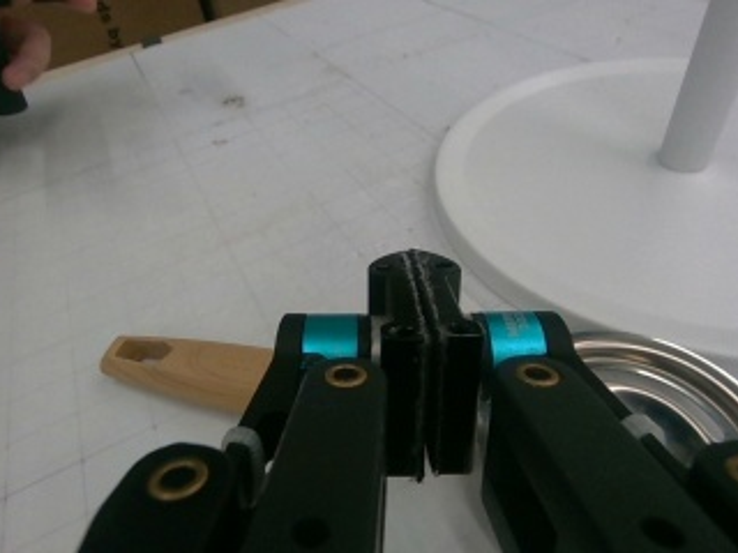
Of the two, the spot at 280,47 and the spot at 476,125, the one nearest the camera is the spot at 476,125.
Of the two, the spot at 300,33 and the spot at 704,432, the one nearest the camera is the spot at 704,432.
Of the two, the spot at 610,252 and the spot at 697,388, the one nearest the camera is the spot at 697,388.
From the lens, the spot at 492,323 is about 0.079 meters away.
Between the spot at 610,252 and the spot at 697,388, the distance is 0.062 meters.
